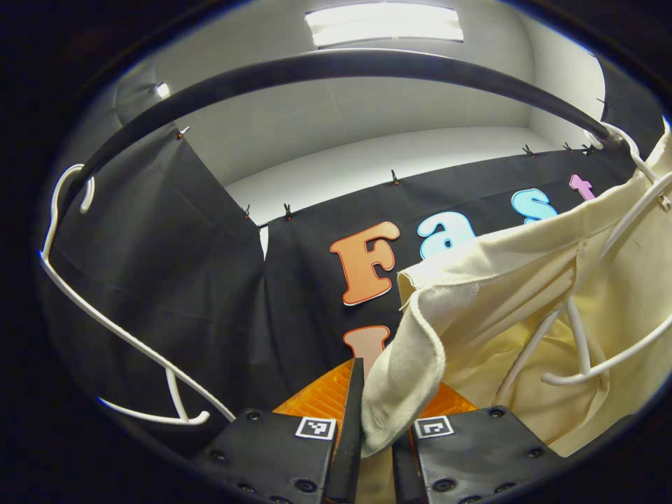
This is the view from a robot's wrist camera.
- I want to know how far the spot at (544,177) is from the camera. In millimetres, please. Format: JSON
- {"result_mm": 558}
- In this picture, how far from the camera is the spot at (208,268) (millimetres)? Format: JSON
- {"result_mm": 691}
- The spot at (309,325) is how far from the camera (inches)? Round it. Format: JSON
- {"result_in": 32}
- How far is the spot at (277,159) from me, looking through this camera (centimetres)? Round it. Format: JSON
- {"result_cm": 184}
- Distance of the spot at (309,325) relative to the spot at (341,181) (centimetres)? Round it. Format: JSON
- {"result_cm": 116}
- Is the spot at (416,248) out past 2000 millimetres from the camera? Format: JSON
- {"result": false}
